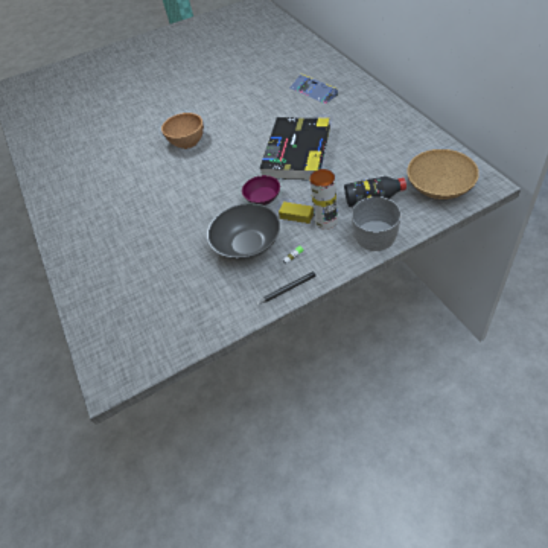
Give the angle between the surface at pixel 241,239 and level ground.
2°
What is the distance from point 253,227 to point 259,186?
13 centimetres
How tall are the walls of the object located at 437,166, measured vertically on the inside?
5 centimetres
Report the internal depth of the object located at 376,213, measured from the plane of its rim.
7 centimetres
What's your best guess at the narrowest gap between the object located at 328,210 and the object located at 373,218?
4 centimetres
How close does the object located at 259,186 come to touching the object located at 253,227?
3 centimetres
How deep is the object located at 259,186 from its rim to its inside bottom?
2 centimetres
